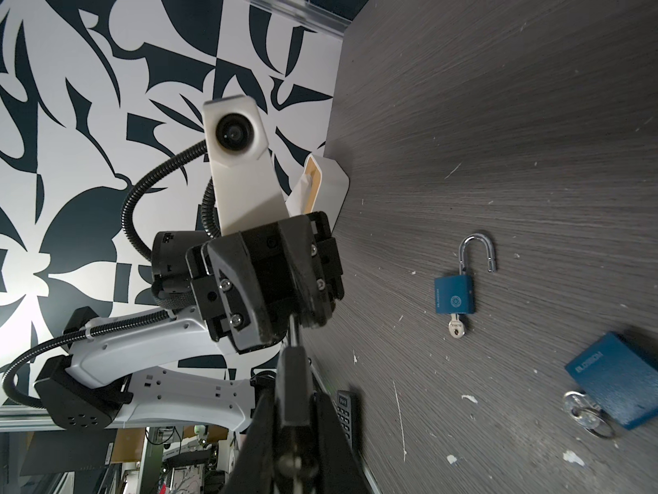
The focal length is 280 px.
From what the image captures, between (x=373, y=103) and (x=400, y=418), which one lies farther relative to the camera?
(x=373, y=103)

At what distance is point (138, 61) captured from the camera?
57.9cm

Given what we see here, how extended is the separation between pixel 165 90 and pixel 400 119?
0.54 metres

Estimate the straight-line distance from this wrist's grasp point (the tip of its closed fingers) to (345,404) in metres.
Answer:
0.37

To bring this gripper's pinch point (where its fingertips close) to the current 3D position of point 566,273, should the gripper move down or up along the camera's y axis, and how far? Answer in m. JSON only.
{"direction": "up", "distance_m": 0.034}

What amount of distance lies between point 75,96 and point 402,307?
76.8 cm

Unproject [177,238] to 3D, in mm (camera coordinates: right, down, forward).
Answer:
(-143, -8, 244)

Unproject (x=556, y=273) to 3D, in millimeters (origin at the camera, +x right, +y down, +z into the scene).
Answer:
(163, 19, 225)

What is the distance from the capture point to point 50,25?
0.51 metres

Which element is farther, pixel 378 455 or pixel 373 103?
pixel 373 103

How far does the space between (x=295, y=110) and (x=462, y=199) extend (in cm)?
56.3

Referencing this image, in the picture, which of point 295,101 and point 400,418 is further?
point 295,101

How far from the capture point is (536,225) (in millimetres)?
241

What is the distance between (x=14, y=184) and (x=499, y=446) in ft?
2.98

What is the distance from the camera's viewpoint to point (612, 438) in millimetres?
187

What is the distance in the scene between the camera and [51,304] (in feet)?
1.89

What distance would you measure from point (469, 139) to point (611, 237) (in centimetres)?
15.2

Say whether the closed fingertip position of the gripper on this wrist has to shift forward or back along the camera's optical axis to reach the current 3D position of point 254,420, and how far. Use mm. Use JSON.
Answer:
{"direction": "back", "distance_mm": 18}

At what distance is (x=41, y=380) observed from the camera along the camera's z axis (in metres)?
0.26

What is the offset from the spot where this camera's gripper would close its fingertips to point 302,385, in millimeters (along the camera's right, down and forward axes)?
(5, -12, -9)

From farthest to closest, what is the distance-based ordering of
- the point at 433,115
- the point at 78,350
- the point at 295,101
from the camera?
the point at 295,101 → the point at 433,115 → the point at 78,350

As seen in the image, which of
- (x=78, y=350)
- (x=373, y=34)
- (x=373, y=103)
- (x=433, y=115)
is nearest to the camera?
(x=78, y=350)

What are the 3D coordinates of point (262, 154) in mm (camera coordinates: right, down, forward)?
(-41, -51, 161)

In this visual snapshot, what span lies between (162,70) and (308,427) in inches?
30.53

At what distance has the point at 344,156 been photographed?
0.59 metres

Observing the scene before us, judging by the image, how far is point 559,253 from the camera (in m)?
0.23

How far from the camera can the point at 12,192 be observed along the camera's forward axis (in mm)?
519
